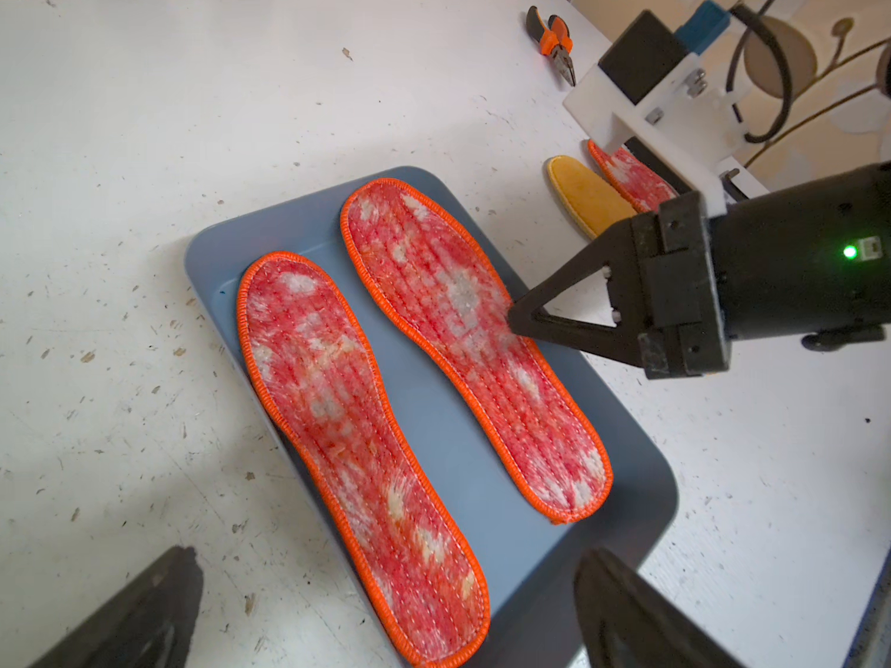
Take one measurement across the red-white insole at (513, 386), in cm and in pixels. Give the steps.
Actual span ≈ 24.6 cm
Edges: (361, 188), (602, 502)
Span in pixels = √((602 - 361)² + (502 - 188)²) = 396 px
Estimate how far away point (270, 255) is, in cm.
25.5
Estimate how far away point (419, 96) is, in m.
0.399
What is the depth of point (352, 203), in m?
0.273
